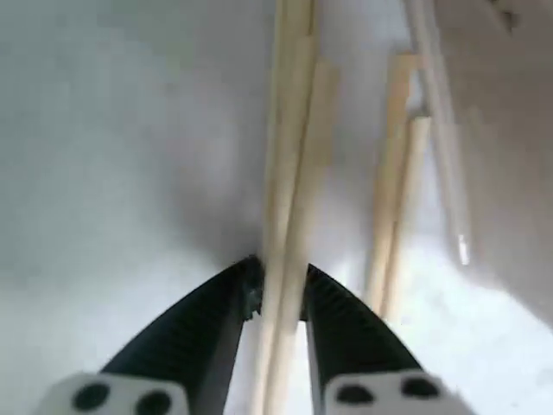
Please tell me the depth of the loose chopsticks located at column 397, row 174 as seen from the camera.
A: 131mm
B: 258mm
A

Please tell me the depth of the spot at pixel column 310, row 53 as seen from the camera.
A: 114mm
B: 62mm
A

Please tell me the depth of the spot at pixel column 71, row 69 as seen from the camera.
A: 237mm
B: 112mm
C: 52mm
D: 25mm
B

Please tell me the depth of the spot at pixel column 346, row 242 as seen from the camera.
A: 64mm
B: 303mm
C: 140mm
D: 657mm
C

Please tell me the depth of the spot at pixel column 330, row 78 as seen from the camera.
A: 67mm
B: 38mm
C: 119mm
C

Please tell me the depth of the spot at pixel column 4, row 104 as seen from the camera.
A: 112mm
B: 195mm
A

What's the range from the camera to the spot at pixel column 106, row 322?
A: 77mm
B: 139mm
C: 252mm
B

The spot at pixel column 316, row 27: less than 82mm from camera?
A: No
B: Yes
A

